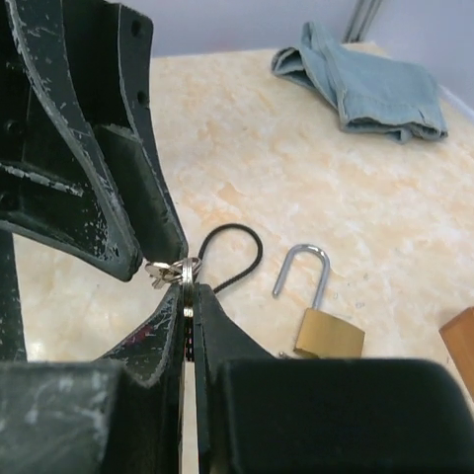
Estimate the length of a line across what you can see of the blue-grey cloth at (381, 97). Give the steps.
Actual size ≈ 27.7 cm
Edges: (276, 54), (446, 124)
Size in pixels = √((446 - 276)² + (124 - 54)²) = 184 px
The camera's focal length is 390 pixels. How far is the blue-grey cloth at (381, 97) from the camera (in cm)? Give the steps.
Depth = focal length × actual size / size in pixels = 390 × 27.7 / 184 = 58.7 cm
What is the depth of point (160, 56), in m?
0.71
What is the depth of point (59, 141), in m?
0.15
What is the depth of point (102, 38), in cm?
17.1
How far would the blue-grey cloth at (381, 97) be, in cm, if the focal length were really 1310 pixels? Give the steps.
Depth = focal length × actual size / size in pixels = 1310 × 27.7 / 184 = 197.2 cm
